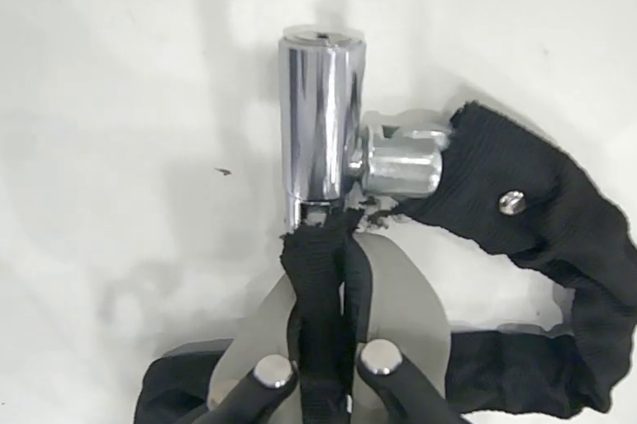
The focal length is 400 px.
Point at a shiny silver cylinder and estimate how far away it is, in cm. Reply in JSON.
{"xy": [320, 66], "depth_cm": 8.1}
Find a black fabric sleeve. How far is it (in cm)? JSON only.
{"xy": [570, 235], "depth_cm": 10.6}
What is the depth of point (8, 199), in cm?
11.5
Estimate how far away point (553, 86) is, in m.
0.10
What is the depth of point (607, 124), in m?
0.10
